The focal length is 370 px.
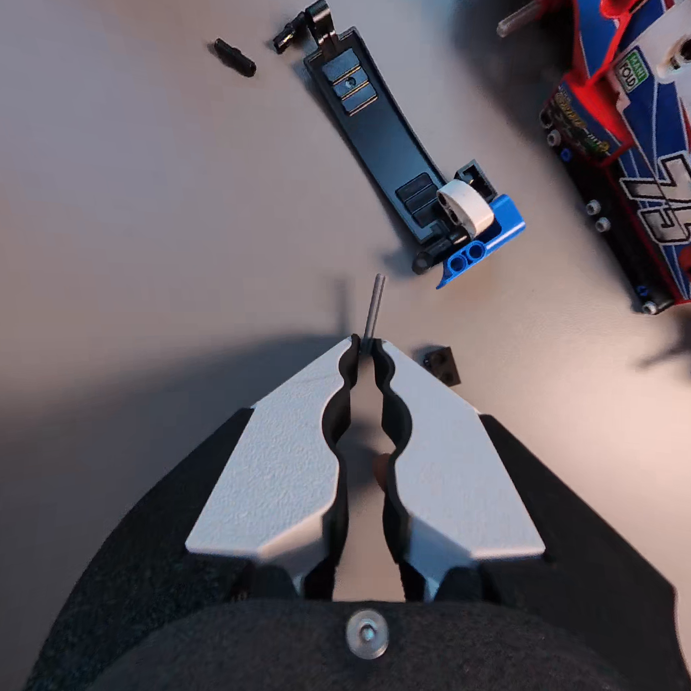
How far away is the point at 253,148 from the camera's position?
0.160 meters

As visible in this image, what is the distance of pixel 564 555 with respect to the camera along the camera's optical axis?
0.189 feet

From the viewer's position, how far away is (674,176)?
122mm

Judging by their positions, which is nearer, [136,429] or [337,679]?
[337,679]

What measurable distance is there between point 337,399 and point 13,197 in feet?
0.529

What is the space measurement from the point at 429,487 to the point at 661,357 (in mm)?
144

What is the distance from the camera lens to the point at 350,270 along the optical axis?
15.7cm

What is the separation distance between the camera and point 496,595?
0.177ft

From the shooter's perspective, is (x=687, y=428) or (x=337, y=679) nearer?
(x=337, y=679)

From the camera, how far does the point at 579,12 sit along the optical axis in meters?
0.119

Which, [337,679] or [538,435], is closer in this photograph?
[337,679]

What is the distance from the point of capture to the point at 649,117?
0.122 m

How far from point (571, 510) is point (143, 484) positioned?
0.525ft

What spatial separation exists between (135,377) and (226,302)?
49 millimetres

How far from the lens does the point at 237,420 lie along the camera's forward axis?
0.092 m

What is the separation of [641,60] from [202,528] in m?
0.178

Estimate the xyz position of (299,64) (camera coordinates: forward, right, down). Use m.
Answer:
(0.160, -0.017, -0.111)

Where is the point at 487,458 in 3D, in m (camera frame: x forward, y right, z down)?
(0.077, 0.032, 0.026)

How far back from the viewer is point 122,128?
0.162 meters

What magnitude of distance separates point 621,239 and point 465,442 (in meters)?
0.125

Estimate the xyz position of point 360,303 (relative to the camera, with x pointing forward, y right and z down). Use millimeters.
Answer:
(156, 7, -16)
